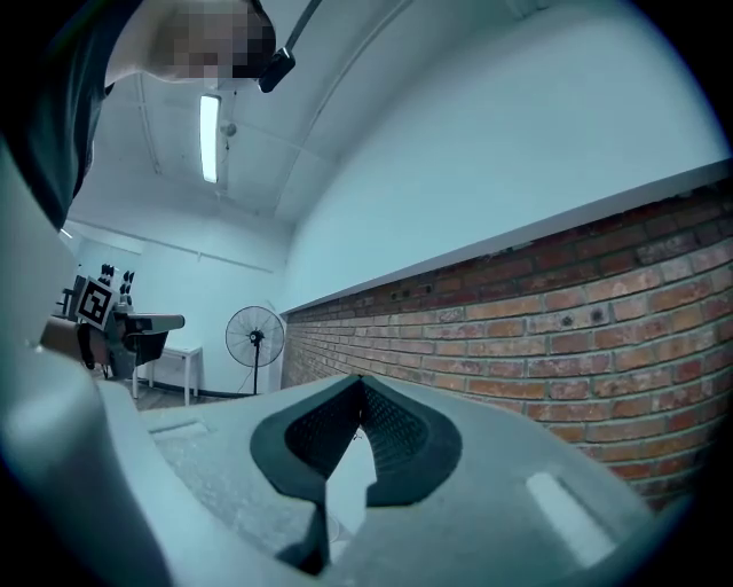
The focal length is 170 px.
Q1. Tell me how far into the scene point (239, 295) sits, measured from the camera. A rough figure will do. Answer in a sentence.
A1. Point (239, 295) appears at a camera distance of 227 centimeters.

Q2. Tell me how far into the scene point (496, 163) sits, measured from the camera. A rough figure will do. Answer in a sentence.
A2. Point (496, 163) appears at a camera distance of 36 centimeters.

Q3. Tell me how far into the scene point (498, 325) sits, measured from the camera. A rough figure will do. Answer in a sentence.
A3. Point (498, 325) appears at a camera distance of 45 centimeters.

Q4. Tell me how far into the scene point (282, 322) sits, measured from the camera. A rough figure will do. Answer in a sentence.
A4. Point (282, 322) appears at a camera distance of 252 centimeters.

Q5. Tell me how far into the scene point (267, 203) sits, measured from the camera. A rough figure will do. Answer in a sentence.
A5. Point (267, 203) appears at a camera distance of 238 centimeters.

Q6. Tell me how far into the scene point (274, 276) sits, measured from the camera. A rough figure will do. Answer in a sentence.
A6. Point (274, 276) appears at a camera distance of 262 centimeters.

